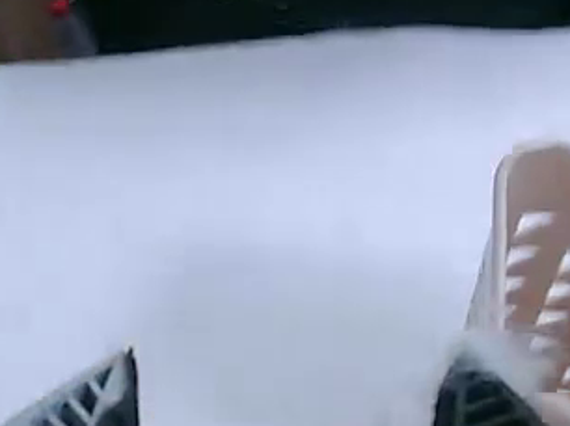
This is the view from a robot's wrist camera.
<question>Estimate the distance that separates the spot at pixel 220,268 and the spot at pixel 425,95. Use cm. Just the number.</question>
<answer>14.3</answer>
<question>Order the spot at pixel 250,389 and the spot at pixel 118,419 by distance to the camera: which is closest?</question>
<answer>spot at pixel 118,419</answer>
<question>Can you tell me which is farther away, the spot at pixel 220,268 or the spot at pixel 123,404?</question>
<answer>spot at pixel 220,268</answer>
